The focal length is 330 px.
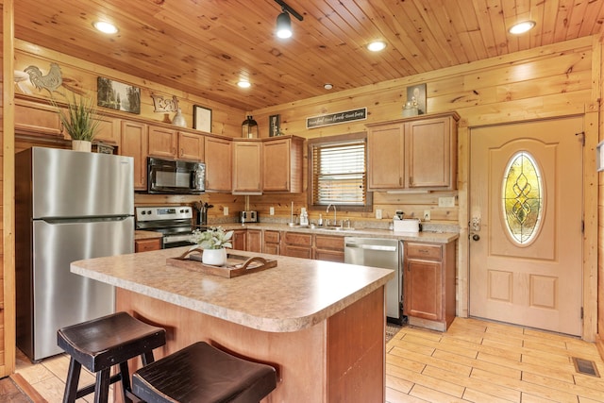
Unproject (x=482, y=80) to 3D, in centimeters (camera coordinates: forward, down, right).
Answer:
(346, -128, 191)

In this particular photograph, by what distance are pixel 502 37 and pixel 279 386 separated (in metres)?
3.37

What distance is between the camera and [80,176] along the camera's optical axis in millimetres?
2725

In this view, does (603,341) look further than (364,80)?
No

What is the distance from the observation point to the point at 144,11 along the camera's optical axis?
259 cm

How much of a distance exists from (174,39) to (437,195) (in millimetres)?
3150

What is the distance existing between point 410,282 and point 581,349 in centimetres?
146

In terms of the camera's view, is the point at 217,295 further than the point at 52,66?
No

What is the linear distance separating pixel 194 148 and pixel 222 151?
0.46 metres

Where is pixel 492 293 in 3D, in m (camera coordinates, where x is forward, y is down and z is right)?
(3.43, 0.97, 1.99)

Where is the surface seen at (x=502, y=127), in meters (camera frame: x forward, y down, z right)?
(3.37, -0.76, 2.06)

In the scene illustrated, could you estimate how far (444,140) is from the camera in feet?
11.1

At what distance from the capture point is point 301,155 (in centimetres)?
482

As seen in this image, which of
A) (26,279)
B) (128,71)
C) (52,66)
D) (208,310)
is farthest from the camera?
(128,71)

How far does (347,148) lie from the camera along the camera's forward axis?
4461mm

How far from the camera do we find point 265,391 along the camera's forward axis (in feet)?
3.84

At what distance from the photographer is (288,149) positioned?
461cm

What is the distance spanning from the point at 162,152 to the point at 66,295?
187 cm

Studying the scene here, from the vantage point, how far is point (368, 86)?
166 inches

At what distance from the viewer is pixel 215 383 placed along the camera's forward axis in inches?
44.2

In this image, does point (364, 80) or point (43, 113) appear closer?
point (43, 113)

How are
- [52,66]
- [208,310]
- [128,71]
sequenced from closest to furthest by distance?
[208,310]
[52,66]
[128,71]

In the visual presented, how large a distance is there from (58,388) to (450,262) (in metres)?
3.46
